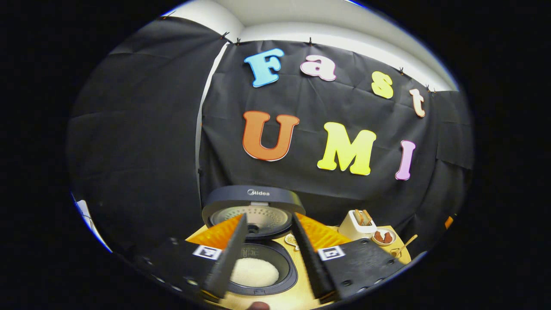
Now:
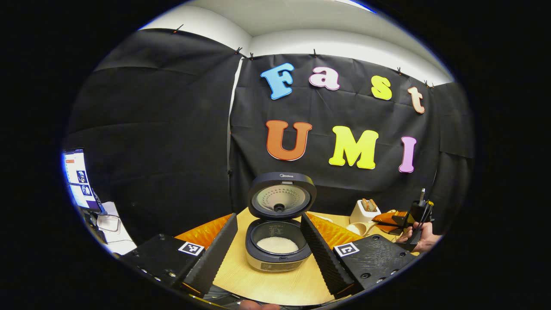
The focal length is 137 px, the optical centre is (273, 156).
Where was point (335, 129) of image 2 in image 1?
[326, 126]
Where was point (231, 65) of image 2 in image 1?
[213, 49]
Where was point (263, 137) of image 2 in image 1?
[239, 131]
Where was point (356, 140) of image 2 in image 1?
[351, 141]
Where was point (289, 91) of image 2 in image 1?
[275, 78]
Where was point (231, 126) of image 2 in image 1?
[203, 117]
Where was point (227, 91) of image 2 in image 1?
[203, 76]
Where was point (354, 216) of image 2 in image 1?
[344, 228]
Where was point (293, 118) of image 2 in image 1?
[277, 109]
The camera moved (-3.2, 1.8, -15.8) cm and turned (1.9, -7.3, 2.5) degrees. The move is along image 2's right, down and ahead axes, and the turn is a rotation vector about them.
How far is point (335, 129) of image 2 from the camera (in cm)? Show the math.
Same point in image 1: (326, 126)
Lens distortion: too large to triangulate
Depth ≈ 81.3 cm
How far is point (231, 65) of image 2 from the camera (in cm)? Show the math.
Same point in image 1: (213, 49)
Lens distortion: too large to triangulate
Depth ≈ 82.1 cm
